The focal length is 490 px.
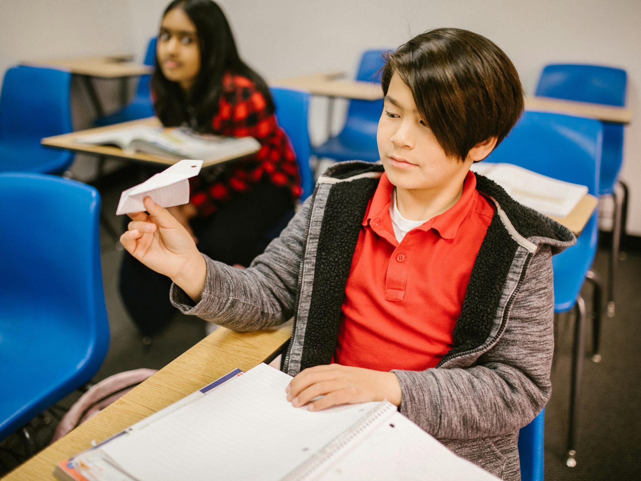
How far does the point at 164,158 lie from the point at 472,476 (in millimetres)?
1488

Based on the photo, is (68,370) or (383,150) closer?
(383,150)

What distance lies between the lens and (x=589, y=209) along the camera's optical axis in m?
1.27

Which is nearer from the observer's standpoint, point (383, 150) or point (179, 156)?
point (383, 150)

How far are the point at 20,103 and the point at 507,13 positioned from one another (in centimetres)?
287

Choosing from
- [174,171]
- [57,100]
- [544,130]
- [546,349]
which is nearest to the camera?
[174,171]

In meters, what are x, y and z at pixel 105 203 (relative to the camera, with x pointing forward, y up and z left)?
(3.35, 0.25, 1.47)

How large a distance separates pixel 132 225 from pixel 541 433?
75 centimetres

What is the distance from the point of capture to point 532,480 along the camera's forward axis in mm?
848

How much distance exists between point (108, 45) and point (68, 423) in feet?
11.6

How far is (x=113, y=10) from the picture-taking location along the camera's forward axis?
3.80 metres

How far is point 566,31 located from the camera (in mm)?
2900

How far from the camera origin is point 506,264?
2.49ft

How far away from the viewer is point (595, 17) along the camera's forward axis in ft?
9.23

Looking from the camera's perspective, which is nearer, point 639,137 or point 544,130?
point 544,130

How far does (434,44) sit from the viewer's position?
2.48ft

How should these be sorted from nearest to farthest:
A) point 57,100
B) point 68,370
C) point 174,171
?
1. point 174,171
2. point 68,370
3. point 57,100

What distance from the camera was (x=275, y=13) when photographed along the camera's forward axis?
3.59 meters

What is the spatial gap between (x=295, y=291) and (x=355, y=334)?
0.47 ft

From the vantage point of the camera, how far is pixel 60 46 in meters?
3.40

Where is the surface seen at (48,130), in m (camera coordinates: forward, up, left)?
(2.63, 0.59, 1.45)

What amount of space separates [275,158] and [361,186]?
1.05 m

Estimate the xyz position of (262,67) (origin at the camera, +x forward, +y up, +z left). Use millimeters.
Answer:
(3805, 1346, 450)
